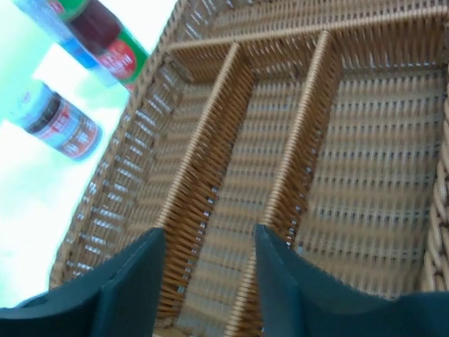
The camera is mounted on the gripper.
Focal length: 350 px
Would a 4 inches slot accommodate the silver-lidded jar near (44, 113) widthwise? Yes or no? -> yes
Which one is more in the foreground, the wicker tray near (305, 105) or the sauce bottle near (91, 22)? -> the wicker tray
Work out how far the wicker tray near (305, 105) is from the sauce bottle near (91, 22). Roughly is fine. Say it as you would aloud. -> ten inches
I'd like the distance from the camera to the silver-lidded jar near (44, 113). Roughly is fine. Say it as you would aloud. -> sixteen inches
